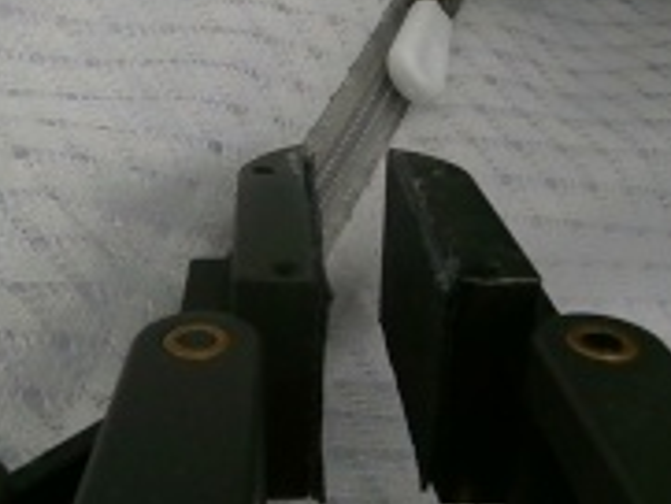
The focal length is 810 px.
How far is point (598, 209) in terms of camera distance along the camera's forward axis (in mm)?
140

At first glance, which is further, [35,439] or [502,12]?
[502,12]

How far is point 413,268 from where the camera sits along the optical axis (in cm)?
8.3

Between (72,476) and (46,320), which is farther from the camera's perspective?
(46,320)

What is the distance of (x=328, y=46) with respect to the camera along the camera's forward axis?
125 mm

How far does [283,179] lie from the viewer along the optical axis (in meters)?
0.09

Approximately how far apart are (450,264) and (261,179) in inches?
1.01

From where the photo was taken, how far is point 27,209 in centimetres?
9.8

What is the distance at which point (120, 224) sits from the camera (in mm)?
103

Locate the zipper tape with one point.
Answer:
(365, 105)

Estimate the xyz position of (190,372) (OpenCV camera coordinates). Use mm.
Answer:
(-11, 9, 63)

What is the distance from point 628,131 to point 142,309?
0.09 metres

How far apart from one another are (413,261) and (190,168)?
1.58 inches

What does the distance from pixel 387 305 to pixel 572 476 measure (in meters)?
0.04

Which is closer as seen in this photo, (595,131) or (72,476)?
(72,476)

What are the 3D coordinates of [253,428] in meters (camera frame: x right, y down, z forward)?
(-0.006, 0.013, 0.059)

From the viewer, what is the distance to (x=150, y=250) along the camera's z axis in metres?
0.10

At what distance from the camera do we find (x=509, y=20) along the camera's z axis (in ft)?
0.48
